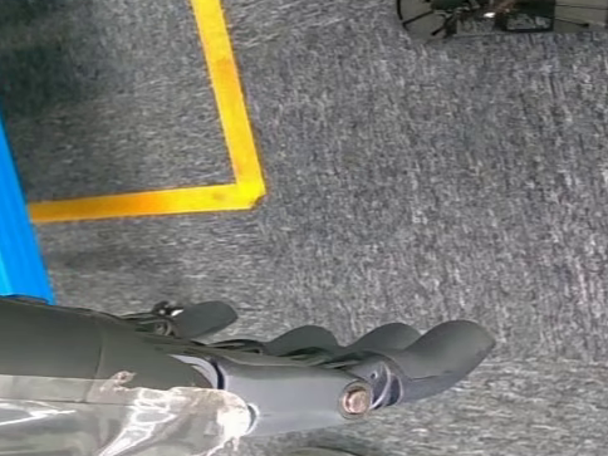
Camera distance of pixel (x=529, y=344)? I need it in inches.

The depth is 24.5 inches.

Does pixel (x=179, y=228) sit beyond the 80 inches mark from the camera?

No.

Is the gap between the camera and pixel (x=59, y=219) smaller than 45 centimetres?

No.

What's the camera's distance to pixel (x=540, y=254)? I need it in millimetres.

The camera is 596 millimetres from pixel (x=540, y=254).

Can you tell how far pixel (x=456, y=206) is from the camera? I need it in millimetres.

Roughly 625 millimetres.

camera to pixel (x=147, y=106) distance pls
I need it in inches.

The camera is 30.9 inches from pixel (x=147, y=106).

